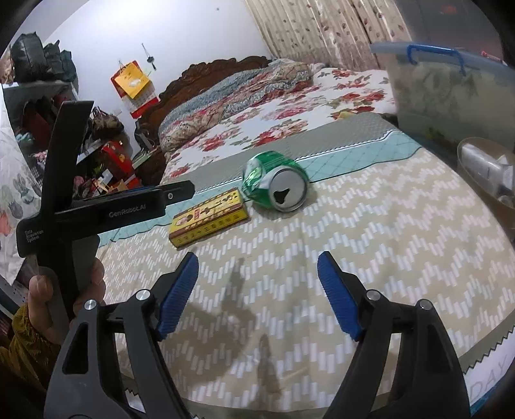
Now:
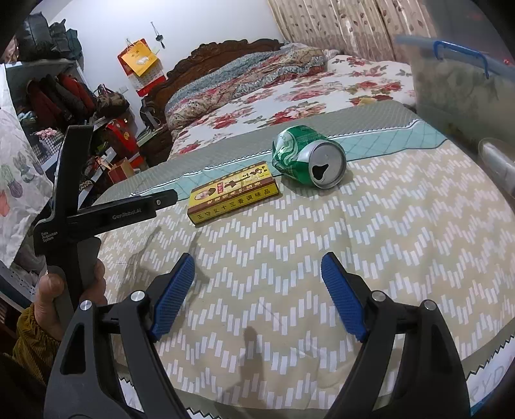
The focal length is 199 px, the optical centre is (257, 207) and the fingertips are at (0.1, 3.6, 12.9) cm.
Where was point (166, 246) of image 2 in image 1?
[152, 267]
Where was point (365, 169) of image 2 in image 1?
[330, 188]
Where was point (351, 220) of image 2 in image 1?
[309, 240]
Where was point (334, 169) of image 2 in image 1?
[296, 192]
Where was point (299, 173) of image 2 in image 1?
[263, 198]
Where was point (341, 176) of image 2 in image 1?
[304, 198]
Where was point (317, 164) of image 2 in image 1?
[278, 190]
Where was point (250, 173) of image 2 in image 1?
[222, 200]
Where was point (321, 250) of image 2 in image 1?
[277, 270]
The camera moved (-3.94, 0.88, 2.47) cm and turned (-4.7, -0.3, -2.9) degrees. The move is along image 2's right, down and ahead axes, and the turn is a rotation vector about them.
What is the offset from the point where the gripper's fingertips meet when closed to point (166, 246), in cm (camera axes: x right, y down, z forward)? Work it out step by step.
Same point in image 1: (152, 267)
Lens distortion: too large to triangulate
Depth ≈ 25.3 cm
Right of the camera ≈ -12.7 cm
Down from the camera ≈ 5.4 cm
Offset = (right, down, depth) − fingertips = (-12.7, 5.4, 25.3) − (0.1, 3.6, 12.9) = (-12.8, 1.8, 12.4) cm
If I closed now, would that point be between the fingertips? no
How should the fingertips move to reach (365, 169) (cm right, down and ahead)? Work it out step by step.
Same point in image 1: (330, 188)
Lens distortion: too large to triangulate
Depth ≈ 23.4 cm
Right of the camera ≈ 14.4 cm
Down from the camera ≈ -5.0 cm
Offset = (right, down, depth) − fingertips = (14.4, -5.0, 23.4) − (0.1, 3.6, 12.9) = (14.3, -8.6, 10.5) cm
If I closed now, would that point be between the fingertips? no
